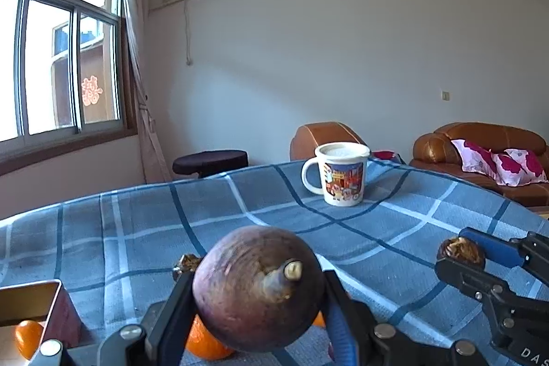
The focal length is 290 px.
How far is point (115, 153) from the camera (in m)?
1.935
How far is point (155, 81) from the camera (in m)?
2.408
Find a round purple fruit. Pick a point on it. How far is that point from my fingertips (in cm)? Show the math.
Where the fingertips would meet: at (257, 278), depth: about 13.1 cm
Round purple fruit: at (257, 288), depth: about 8.8 cm
Ahead = object depth - fingertip depth = 8.8 - 13.1 = -4.3 cm
Right of the fingertips: about 0.0 cm
Down from the fingertips: about -0.8 cm
Distance = sqrt(ahead^2 + right^2 + down^2) = sqrt((-4.3)^2 + 0.0^2 + (-0.8)^2) = 4.4 cm
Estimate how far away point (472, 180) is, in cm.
161.2
